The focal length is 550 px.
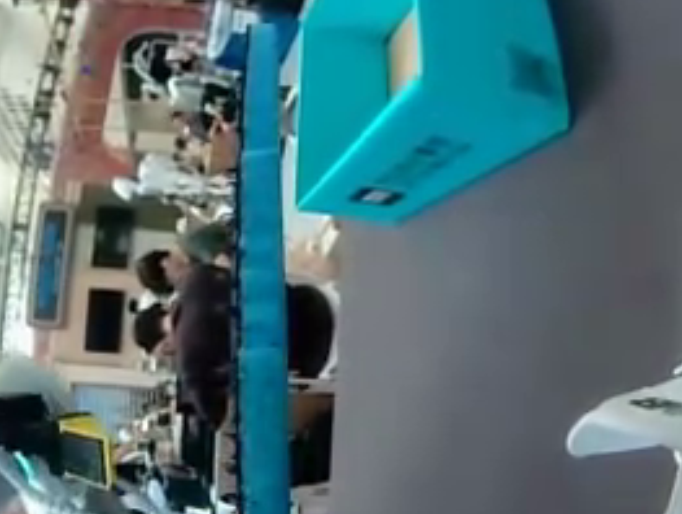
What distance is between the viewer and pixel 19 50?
6.305 meters

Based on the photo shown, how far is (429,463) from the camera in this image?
1.891ft

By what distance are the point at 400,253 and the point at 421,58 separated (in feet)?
1.239

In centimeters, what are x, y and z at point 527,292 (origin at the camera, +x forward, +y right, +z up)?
(45.5, 16.3, -2.7)

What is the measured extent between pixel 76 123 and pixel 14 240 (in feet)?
5.973

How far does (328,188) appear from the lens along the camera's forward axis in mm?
608

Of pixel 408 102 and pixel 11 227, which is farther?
pixel 11 227

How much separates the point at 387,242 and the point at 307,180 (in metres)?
0.151

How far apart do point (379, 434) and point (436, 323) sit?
20.9 cm

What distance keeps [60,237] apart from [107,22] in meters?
3.085

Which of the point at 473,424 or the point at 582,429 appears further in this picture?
the point at 473,424

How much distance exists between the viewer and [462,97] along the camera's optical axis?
389mm

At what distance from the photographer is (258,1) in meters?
4.519

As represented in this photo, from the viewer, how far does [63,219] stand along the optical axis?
6.636 metres

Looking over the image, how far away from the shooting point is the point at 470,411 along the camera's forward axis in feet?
1.692

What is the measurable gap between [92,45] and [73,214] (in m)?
2.379

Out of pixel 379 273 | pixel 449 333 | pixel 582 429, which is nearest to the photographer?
pixel 582 429

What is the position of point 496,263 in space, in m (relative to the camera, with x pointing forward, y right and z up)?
(0.509, 0.149, -0.004)

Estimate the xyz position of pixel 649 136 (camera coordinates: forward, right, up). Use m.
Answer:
(0.333, 0.216, 0.089)

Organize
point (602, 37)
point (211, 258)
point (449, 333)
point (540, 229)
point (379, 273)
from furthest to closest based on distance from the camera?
1. point (211, 258)
2. point (379, 273)
3. point (449, 333)
4. point (540, 229)
5. point (602, 37)

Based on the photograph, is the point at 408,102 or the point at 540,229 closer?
the point at 408,102

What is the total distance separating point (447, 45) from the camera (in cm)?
38.0

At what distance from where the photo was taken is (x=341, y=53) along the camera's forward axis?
29.47 inches
